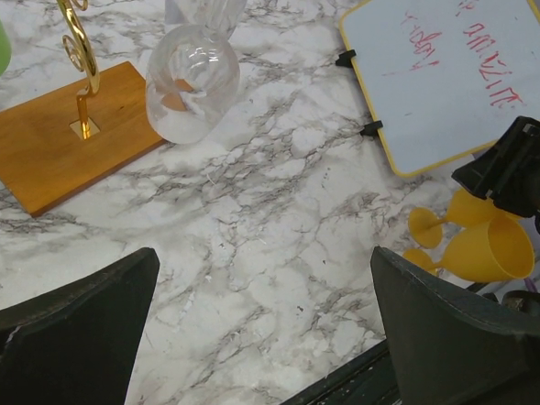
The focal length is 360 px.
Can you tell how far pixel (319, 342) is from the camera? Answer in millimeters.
479
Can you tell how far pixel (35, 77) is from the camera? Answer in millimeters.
464
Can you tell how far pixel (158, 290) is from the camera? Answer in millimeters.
428
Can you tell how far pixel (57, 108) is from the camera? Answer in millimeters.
440
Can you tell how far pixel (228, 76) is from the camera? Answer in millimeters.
281
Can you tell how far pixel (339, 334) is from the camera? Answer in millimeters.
494
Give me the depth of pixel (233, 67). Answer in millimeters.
281
